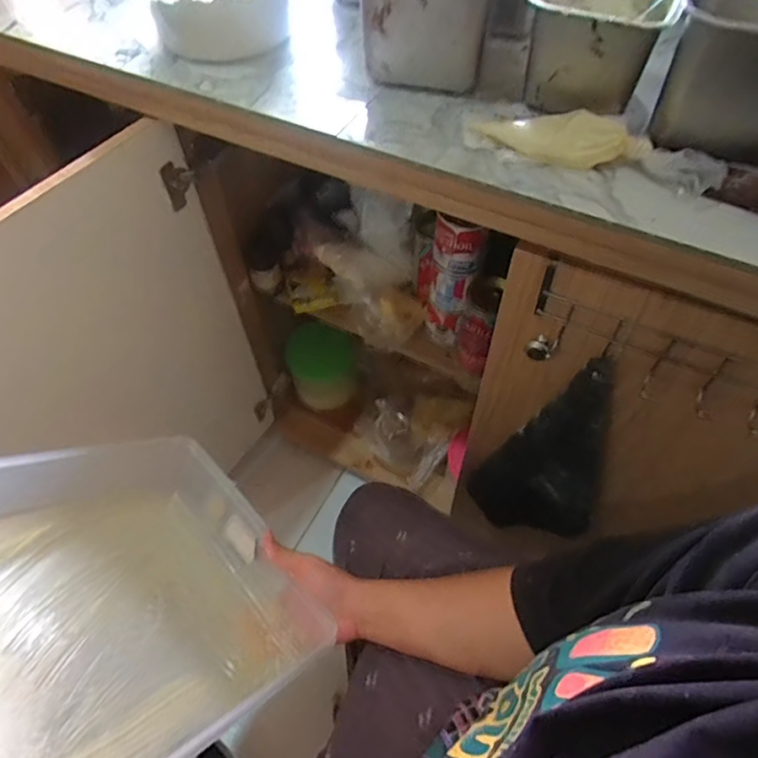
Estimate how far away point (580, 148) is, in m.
0.438
